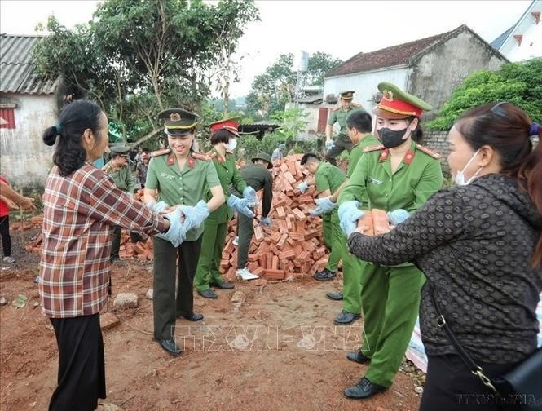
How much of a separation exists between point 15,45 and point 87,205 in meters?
12.4

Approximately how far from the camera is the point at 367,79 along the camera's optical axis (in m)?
18.1

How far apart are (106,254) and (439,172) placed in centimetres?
233

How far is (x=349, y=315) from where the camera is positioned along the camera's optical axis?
4.01m

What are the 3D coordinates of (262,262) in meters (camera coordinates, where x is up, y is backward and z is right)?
(-0.91, -5.74, -0.14)

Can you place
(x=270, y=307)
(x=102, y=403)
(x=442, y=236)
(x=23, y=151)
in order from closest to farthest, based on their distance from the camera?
(x=442, y=236) < (x=102, y=403) < (x=270, y=307) < (x=23, y=151)

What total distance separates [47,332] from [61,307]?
7.28 ft

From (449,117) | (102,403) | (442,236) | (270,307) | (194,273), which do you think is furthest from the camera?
(449,117)

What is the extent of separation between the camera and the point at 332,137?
7.72 metres

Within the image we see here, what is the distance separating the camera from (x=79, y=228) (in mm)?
2012

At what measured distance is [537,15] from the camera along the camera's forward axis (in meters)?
18.3

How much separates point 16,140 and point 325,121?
51.4ft

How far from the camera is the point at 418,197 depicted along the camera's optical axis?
8.45ft

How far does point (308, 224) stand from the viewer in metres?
6.47

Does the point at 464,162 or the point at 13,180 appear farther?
the point at 13,180

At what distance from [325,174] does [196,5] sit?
760 centimetres

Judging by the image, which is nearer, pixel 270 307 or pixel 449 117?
pixel 270 307

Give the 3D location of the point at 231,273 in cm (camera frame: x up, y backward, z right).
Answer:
(-105, -563, -61)

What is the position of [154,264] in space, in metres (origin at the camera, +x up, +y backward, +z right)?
(-0.53, -3.26, -1.04)

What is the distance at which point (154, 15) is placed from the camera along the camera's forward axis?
973cm

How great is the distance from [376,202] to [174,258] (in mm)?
1780

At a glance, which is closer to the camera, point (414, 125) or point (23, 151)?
point (414, 125)

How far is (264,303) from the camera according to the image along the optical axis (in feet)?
15.1
